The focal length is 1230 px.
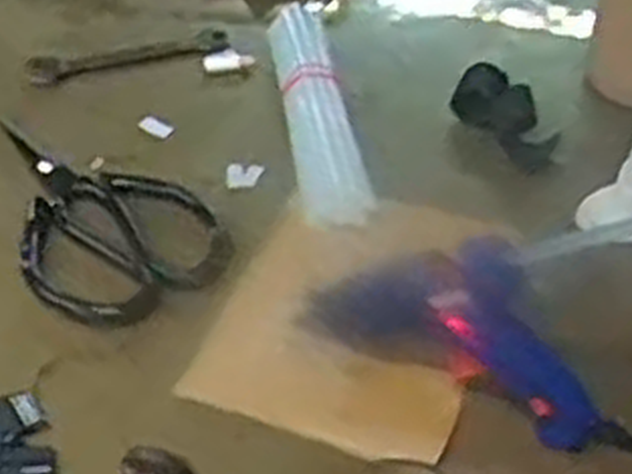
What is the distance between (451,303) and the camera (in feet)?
1.75

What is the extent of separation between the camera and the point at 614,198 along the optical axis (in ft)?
2.25

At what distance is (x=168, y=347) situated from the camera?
60.2 centimetres

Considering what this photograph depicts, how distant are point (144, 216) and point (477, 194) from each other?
194 millimetres

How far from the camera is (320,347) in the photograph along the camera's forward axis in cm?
59.6

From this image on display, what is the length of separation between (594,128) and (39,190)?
0.32m

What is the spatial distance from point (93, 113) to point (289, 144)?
134 millimetres

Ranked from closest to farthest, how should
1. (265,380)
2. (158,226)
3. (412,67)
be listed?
(265,380) → (158,226) → (412,67)

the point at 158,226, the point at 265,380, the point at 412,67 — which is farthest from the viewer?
the point at 412,67

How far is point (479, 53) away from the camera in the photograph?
76.3cm

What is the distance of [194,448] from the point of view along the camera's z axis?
0.55 meters

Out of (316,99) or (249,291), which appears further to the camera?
(316,99)

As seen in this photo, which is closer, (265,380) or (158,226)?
(265,380)

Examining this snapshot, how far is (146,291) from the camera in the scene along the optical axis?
0.63 metres

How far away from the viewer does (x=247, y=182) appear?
0.69 meters

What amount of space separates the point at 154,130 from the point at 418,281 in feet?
0.84

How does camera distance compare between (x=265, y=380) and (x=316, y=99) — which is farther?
(x=316, y=99)

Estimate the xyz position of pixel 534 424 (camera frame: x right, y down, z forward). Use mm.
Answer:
(100, 86, 555)

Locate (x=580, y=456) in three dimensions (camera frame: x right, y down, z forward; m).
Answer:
(0.122, 0.101, 0.555)

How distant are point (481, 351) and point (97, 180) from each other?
252 mm

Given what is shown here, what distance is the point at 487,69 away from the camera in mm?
751

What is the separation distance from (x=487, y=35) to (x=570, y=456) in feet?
1.03

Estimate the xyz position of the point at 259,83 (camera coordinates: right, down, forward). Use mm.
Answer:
(-34, -92, 755)
